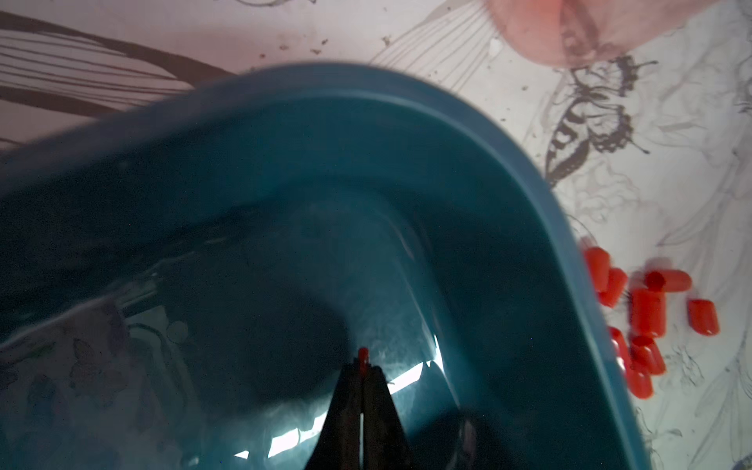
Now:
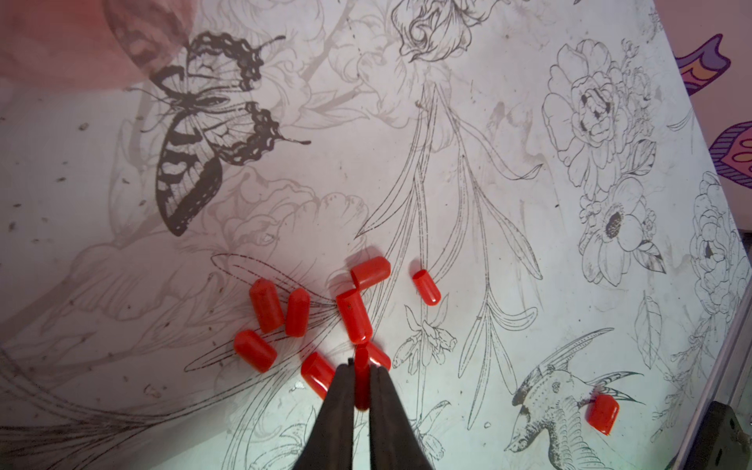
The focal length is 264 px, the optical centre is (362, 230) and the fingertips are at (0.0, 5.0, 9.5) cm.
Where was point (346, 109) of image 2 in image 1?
[681, 135]
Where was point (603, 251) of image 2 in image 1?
out of view
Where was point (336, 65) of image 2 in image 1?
[685, 97]
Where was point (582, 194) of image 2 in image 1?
out of view
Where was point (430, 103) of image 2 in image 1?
[744, 154]
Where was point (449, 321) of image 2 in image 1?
[703, 358]
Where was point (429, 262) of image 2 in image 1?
[703, 296]
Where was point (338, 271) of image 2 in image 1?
[637, 268]
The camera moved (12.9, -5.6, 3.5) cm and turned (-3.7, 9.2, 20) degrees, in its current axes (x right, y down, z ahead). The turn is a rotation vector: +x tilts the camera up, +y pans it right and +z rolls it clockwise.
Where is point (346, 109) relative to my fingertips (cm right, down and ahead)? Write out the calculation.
Match in image 1: (681, 135)
Lens distortion: small
Without the rotation = (681, 135) rotated by (3.7, -9.2, -20) degrees = (557, 45)
Parallax in x = 557 - 346 = 211 px
Pixels from centre = 557 - 362 = 195 px
Depth = (focal length · move right - pixels from centre · move ahead) / parallax = (264 · 12.9 - 195 · 3.5) / 211 = (3405.6 - 682.5) / 211 = 2723.1 / 211 = 12.9 cm
Right of the camera ≈ -0.8 cm
Down from the camera ≈ -5.5 cm
From the fingertips = (right, down, depth) - fingertips = (-0.8, -5.5, 12.9) - (0.0, 5.0, 9.5) = (-0.8, -10.5, 3.4) cm
Between the fingers? no
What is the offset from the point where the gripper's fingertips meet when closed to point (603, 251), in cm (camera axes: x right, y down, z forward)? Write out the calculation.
Match in image 1: out of view, so can't triangulate
Depth by eye ≈ 19.8 cm
Right of the camera = (x - centre x) · depth / focal length = (603 - 362) · 19.8 / 264 = 18.1 cm
Down from the camera = (y - centre y) · depth / focal length = (251 - 230) · 19.8 / 264 = 1.6 cm
From the fingertips = (right, down, depth) - fingertips = (18.1, 1.6, 19.8) - (0.0, 5.0, 9.5) = (18.1, -3.4, 10.3) cm
Between the fingers? no
